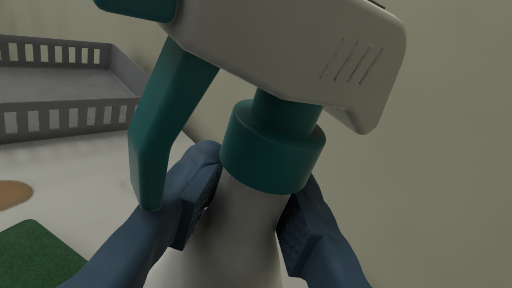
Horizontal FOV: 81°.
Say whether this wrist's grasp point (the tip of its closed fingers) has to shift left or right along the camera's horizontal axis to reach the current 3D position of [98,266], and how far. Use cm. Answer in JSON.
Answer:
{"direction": "left", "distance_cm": 3.1}

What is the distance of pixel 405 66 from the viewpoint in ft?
0.972

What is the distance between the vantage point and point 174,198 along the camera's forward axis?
0.093 metres

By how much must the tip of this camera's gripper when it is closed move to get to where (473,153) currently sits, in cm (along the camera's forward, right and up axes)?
(13.4, 19.9, 0.9)

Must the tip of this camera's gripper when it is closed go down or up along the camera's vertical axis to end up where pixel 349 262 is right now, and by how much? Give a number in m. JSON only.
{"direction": "down", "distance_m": 0.020}

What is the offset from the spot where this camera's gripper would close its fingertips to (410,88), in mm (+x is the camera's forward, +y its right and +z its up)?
(161, 157, 72)

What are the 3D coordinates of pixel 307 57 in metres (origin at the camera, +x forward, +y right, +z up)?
(0.074, 0.013, 0.021)

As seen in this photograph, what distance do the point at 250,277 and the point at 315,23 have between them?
0.302ft

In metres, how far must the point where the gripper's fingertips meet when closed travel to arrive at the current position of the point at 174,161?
0.368

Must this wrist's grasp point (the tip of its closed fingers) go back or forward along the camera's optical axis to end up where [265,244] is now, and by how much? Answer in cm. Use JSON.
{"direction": "back", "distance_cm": 2.1}

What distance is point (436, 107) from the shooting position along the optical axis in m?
0.283

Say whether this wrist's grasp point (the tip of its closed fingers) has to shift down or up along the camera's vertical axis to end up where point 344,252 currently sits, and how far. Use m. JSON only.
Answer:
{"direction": "down", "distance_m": 0.018}

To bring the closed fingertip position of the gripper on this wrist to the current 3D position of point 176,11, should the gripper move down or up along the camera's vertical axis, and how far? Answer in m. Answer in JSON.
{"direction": "up", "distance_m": 0.042}

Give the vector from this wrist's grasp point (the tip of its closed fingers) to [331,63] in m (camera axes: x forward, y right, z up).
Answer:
(-0.056, 0.023, 0.038)

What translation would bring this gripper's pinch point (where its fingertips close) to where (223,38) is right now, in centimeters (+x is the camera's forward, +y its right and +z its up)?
(-7.6, -0.3, 3.8)

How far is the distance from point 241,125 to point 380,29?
0.155 feet

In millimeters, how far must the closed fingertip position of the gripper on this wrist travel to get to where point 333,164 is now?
255

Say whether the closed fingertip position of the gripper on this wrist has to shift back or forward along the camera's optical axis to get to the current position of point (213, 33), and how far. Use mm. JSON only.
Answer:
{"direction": "back", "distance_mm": 77}

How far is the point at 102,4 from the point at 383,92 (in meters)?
0.086

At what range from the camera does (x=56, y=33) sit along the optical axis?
1.064 meters
